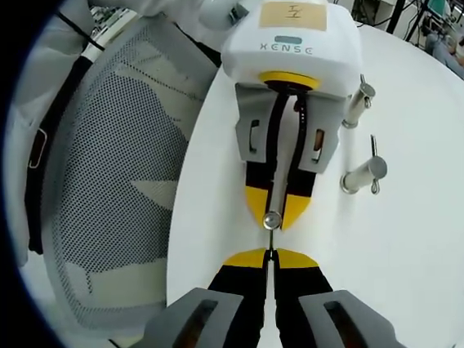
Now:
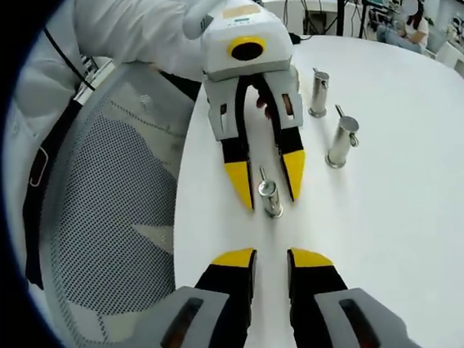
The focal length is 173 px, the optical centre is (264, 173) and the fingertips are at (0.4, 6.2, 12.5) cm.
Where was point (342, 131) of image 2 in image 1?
[367, 170]
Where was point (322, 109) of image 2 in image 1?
[354, 121]
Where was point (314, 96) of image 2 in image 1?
[351, 105]
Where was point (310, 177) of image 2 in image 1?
[319, 198]
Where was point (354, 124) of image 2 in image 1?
[382, 168]
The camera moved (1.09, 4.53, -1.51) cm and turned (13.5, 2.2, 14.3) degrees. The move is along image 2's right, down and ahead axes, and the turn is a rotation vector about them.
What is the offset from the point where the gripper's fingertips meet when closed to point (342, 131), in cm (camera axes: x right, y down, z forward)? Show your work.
Match in image 1: (367, 170)
Lens distortion: large, but it has little effect on this depth
Corrected for the turn = (367, 170) rotated by (-13.5, -2.2, -14.3) degrees = (360, 186)
Shift in y = 186 - 131 = 55 px
Pixels from centre = 186 - 173 = 13 px
Depth = (focal length * move down - pixels from centre * move ahead) / shift = (173 * 4.53 - 13 * (-1.51)) / 55 = (783.69 - (-19.63)) / 55 = 803.32 / 55 = 14.6 cm
Right of the camera: about 7.2 cm
Down from the camera: about -3.9 cm
Offset = (right, down, depth) - fingertips = (7.2, -3.9, 14.6) - (0.4, 6.2, 12.5) = (6.8, -10.1, 2.1) cm
Between the fingers? no
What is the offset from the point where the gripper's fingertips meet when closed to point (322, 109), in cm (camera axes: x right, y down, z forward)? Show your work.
Match in image 1: (354, 121)
Lens distortion: too large to triangulate
Estimated depth: about 21.9 cm
Right of the camera: about 8.0 cm
Down from the camera: about -8.9 cm
Offset = (right, down, depth) - fingertips = (8.0, -8.9, 21.9) - (0.4, 6.2, 12.5) = (7.6, -15.1, 9.4) cm
Between the fingers? no
